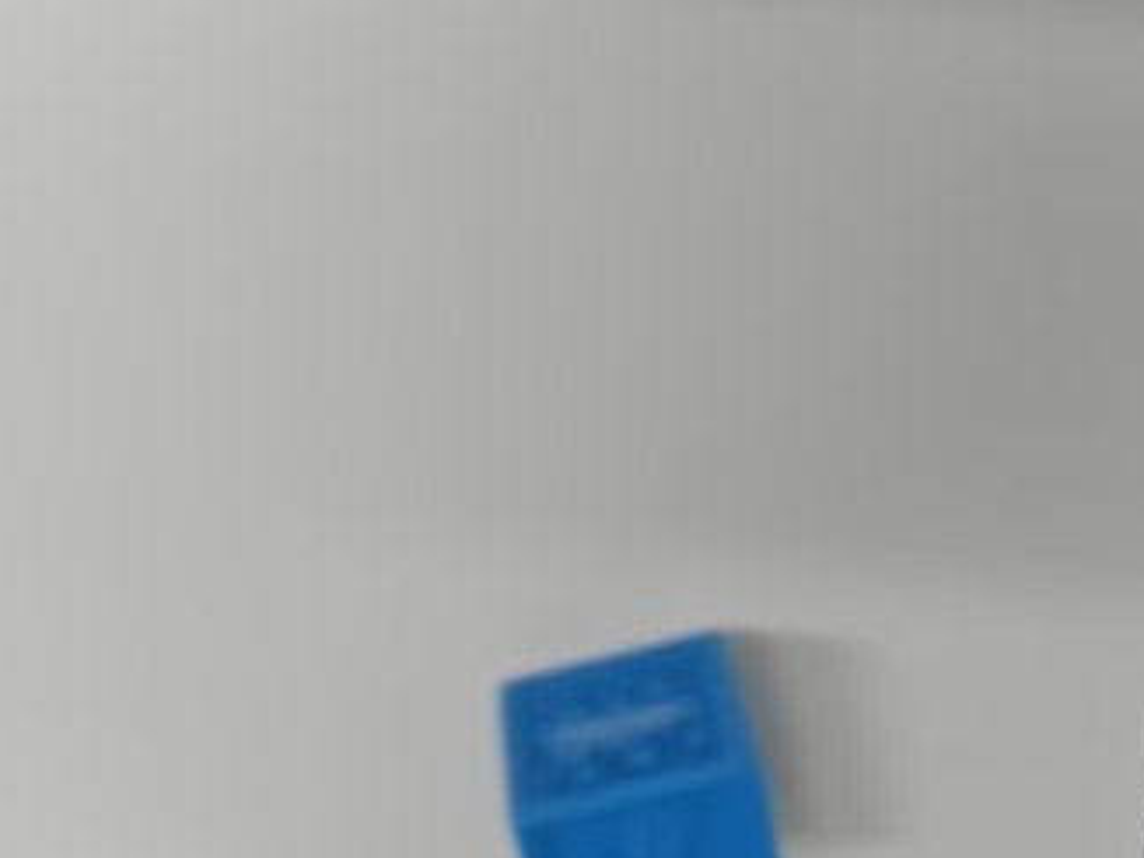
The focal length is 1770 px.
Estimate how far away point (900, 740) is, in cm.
42.1
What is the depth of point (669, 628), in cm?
41.0
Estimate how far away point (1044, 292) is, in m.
0.388
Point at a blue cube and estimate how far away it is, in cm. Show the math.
Pixel: (641, 803)
Endpoints: (522, 857), (767, 800)
Size in the image = sqrt((767 - 522)^2 + (857 - 800)^2) = 252 px
True size: about 5.2 cm
Depth = focal length * true size / size in the image = 1770 * 5.2 / 252 = 36.5 cm
